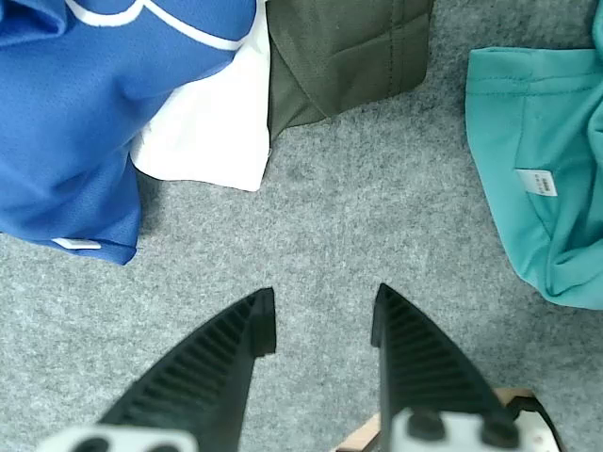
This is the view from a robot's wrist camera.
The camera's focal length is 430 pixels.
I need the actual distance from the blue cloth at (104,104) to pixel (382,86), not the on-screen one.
Best guess: 109 mm.
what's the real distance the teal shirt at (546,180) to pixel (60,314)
Looks like 245 mm.
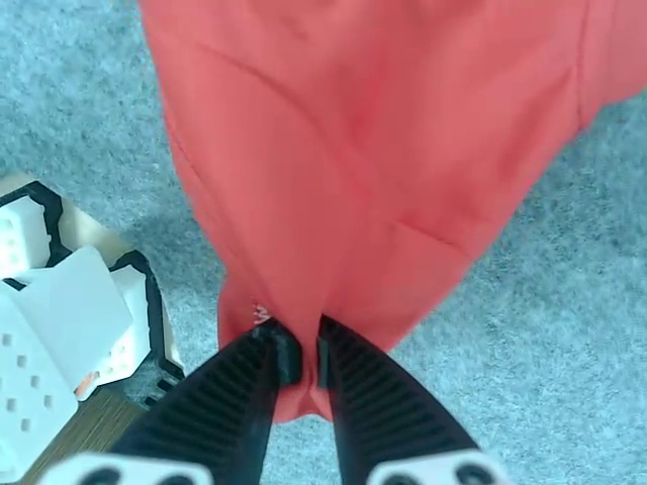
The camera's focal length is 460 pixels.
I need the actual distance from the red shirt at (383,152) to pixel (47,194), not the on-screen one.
Best guess: 161 mm.
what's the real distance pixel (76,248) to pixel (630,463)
Looks like 329 mm.
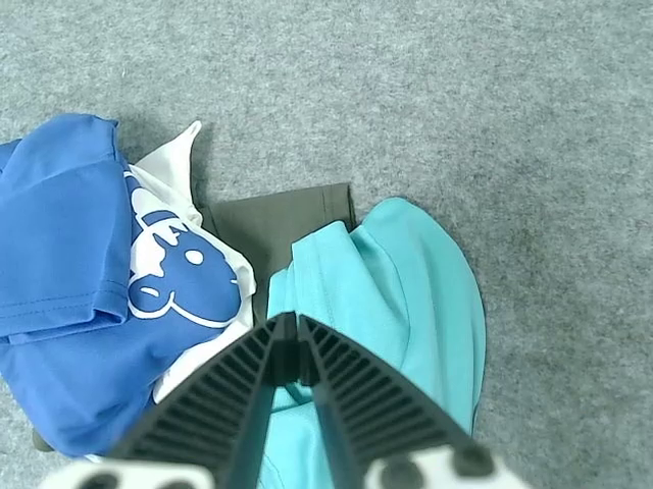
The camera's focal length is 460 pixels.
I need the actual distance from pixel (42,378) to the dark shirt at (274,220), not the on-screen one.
Best guess: 152 mm.
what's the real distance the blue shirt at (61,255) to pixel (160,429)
Looks like 179 mm.
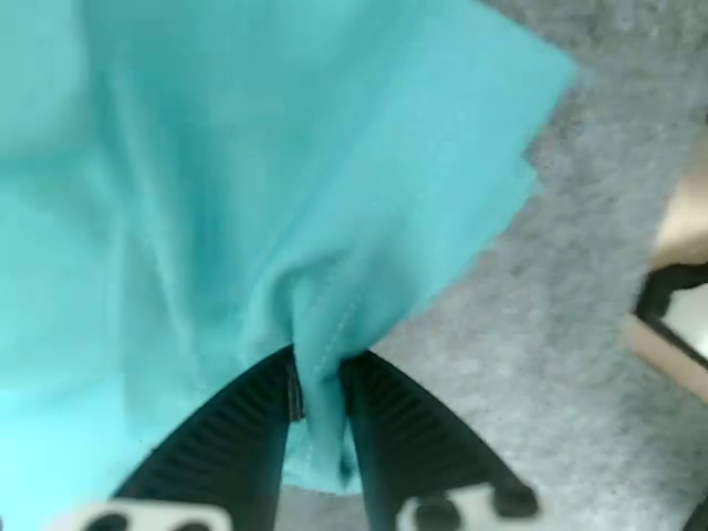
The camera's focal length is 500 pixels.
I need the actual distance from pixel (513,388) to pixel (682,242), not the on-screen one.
Best guess: 57 mm.
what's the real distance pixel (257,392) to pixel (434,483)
Looks like 42 mm.
